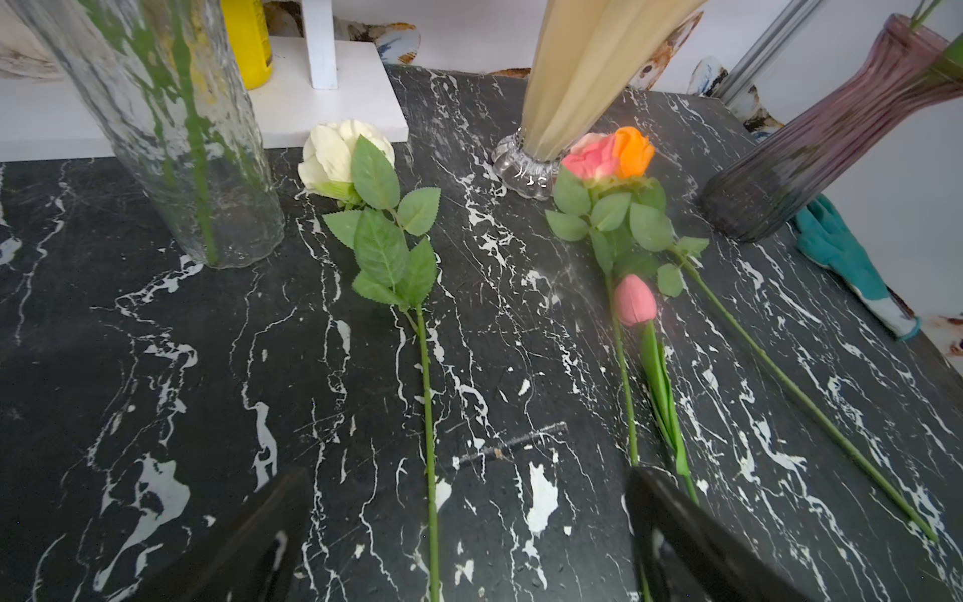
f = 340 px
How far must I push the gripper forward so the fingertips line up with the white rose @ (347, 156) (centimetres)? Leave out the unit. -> 24.3
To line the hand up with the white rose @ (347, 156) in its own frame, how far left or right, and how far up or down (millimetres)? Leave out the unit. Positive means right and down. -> [-105, -56]
